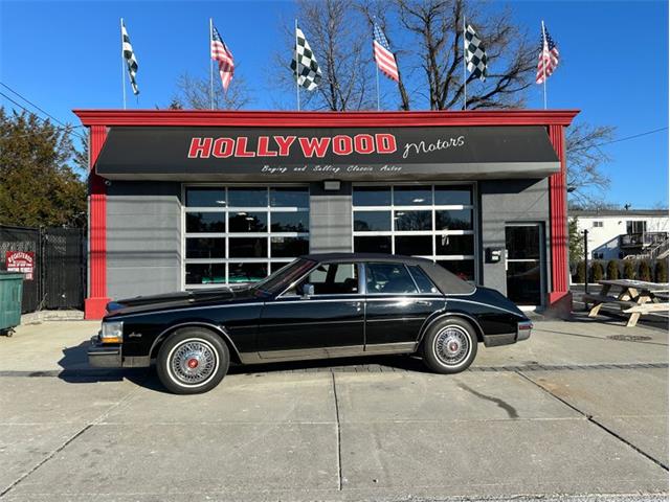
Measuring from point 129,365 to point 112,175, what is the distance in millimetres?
6156

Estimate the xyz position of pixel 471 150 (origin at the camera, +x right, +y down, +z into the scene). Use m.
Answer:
(3.08, -2.28, 10.94)

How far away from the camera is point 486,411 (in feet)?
15.7

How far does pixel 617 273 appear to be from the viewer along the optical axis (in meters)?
29.5

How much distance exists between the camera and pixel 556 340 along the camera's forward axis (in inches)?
332

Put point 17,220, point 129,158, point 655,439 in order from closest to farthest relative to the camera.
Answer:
point 655,439 < point 129,158 < point 17,220

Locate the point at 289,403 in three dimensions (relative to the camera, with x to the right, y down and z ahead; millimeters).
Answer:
(-474, 1585, 5051)

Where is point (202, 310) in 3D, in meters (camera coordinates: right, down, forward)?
(-1.47, 0.66, 5.40)

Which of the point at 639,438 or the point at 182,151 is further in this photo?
the point at 182,151

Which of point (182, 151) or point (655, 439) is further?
point (182, 151)

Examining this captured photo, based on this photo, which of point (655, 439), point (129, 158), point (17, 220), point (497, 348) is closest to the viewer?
point (655, 439)

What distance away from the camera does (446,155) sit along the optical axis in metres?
10.9

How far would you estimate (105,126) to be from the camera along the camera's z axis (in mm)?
11039

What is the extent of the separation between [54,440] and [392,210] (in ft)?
29.5

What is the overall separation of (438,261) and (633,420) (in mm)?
7409

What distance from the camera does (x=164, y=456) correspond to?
12.4ft

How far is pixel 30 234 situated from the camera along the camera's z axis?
430 inches

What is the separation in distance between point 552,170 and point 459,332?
6.09 metres

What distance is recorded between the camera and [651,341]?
27.3 feet

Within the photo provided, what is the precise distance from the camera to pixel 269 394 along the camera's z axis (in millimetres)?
5340

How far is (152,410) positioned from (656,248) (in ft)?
164

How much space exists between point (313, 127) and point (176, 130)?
10.3 feet

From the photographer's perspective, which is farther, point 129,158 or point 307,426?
point 129,158
